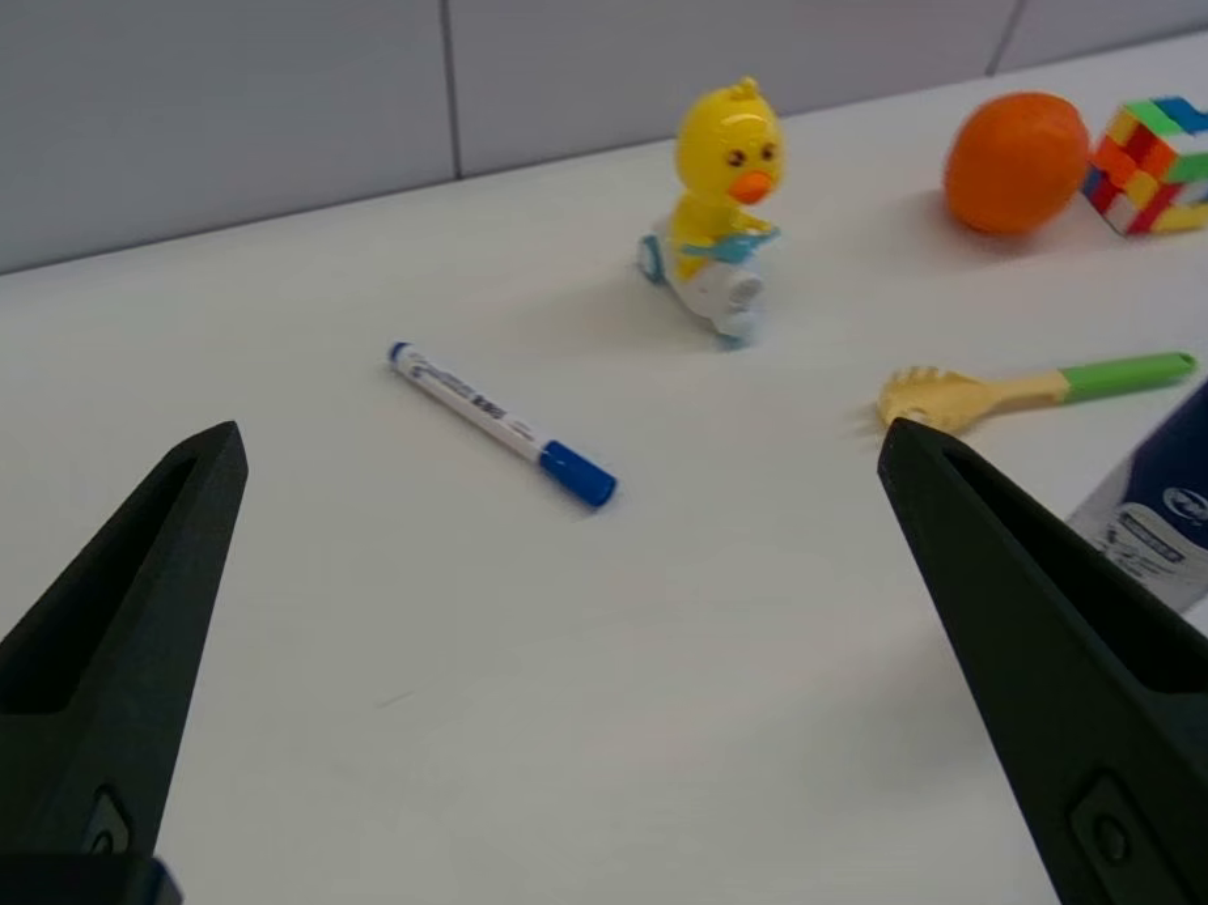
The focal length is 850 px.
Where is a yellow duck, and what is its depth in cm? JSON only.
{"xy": [728, 152], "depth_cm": 40.1}
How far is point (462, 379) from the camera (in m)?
0.460
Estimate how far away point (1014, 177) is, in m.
0.470
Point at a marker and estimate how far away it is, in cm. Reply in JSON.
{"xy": [583, 479], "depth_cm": 40.2}
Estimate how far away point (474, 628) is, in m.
0.374
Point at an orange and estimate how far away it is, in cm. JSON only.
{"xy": [1018, 148], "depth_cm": 46.4}
